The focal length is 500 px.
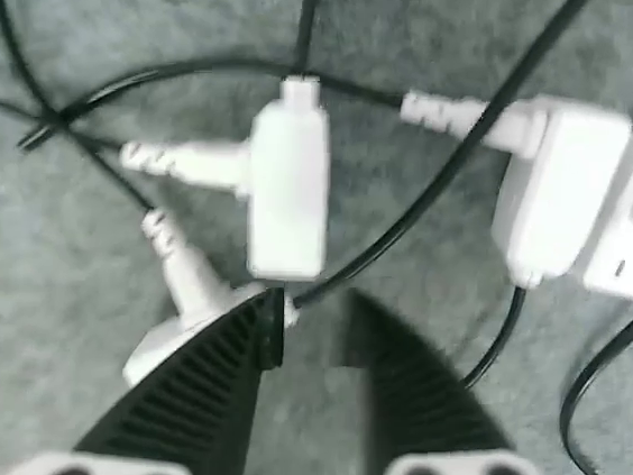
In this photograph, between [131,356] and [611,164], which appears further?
[131,356]

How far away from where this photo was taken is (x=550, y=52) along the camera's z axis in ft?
0.50

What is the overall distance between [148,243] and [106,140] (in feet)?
0.12

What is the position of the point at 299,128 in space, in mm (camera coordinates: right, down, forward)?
(-4, -28, 127)

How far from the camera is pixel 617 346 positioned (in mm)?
180

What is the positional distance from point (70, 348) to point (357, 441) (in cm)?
12.0

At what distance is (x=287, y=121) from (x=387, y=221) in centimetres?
6.2

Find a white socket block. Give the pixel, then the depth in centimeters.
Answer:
[289, 191], 13.4 centimeters

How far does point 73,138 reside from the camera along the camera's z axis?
165mm

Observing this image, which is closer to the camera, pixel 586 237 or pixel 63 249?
pixel 586 237

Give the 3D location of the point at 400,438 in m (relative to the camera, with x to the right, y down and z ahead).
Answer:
(0.014, 0.033, 0.084)

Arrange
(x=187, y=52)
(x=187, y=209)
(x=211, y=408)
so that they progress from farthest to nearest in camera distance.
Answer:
1. (x=187, y=209)
2. (x=187, y=52)
3. (x=211, y=408)

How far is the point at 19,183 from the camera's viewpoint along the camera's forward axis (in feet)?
0.57

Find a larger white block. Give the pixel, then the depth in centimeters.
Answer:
(574,197), 13.8 centimeters

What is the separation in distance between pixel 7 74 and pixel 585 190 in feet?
0.58

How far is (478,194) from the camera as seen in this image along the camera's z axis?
17.0cm

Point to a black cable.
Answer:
(455, 156)

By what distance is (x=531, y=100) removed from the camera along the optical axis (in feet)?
0.51

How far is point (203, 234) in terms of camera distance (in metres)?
0.18

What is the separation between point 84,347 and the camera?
0.651 ft
